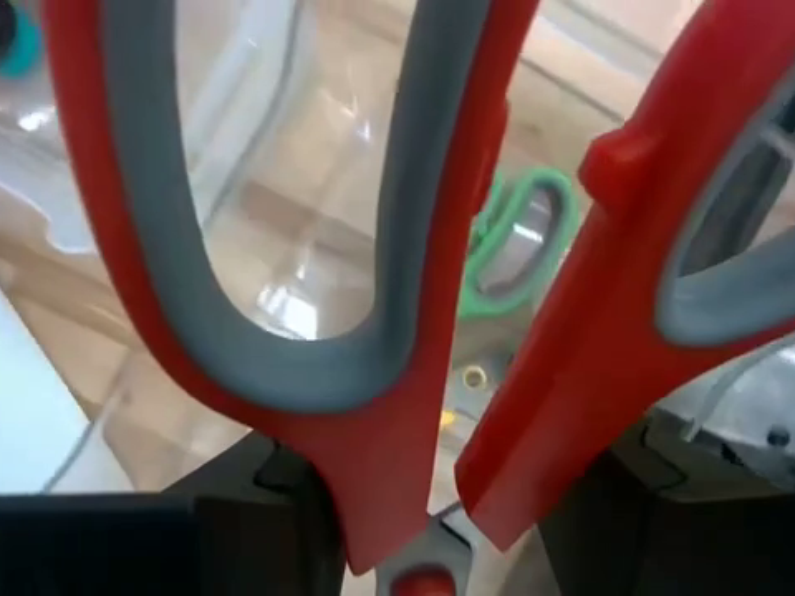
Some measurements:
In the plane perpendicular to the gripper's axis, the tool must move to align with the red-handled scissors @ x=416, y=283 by 0.8 centimetres left and 3.7 centimetres up.
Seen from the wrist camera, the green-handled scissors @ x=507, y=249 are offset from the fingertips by 4.1 centimetres right.
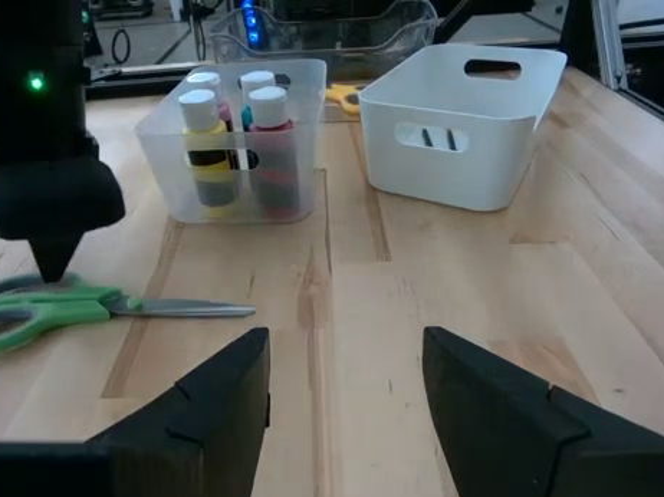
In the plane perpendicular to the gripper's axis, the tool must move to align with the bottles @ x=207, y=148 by 8.5 centimetres left and 1.7 centimetres up.
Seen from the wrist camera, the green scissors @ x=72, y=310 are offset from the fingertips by 16.4 centimetres left.
